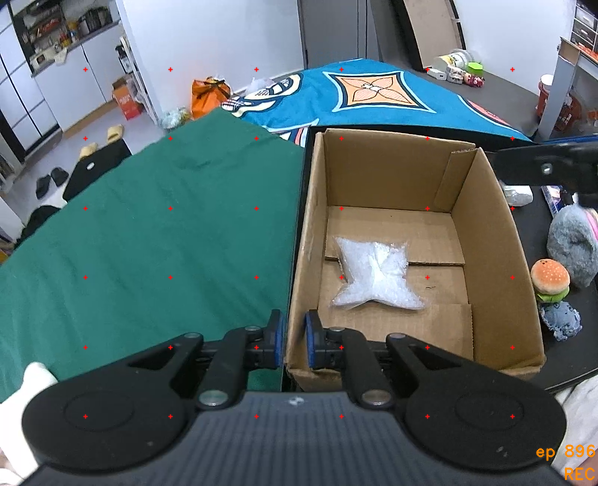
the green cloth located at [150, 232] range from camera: 13 in
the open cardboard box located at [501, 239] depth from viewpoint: 7 in
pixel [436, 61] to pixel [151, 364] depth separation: 20 in
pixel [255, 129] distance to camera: 17 in
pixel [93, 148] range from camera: 54 in
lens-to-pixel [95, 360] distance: 9 in
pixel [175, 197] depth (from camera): 14 in
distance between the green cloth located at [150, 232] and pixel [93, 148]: 65 in
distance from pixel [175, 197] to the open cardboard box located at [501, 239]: 15 in
